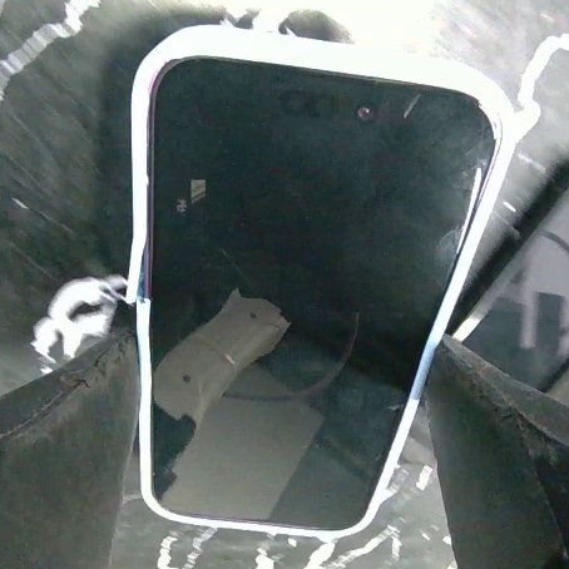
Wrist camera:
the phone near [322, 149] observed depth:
4.4in
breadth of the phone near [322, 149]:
3.0in
